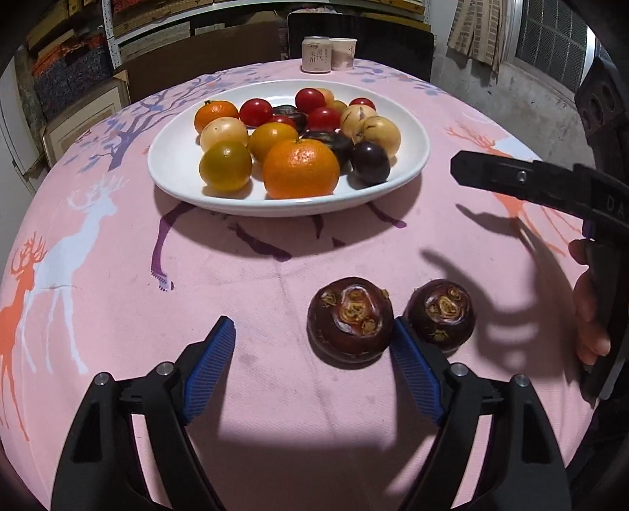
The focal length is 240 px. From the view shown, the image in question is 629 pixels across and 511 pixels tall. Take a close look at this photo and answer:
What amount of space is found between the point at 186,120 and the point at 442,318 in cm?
29.3

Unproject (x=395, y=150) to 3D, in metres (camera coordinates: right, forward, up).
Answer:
(0.069, 0.175, 0.089)

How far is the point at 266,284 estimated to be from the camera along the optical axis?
5.29 inches

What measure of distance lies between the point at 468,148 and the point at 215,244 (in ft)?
1.004

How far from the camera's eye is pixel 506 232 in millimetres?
159

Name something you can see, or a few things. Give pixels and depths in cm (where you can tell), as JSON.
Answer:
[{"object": "white plate", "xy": [177, 184]}, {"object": "paper cup", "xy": [343, 53], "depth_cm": 39.6}, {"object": "can", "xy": [315, 54], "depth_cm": 37.7}]

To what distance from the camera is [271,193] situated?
0.140 meters

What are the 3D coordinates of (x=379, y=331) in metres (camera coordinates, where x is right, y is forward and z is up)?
(0.030, 0.101, -0.032)

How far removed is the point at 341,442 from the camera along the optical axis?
0.284 feet

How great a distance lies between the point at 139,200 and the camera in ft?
0.579

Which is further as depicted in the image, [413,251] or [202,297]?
[413,251]

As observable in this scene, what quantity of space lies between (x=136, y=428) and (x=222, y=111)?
0.843ft

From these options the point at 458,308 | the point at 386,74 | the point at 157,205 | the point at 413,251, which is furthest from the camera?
the point at 386,74

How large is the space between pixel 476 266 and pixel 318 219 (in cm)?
11.7

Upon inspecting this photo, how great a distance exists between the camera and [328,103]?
0.223 metres

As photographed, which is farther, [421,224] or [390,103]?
[390,103]

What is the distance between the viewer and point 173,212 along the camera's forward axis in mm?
165

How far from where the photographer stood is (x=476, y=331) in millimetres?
116
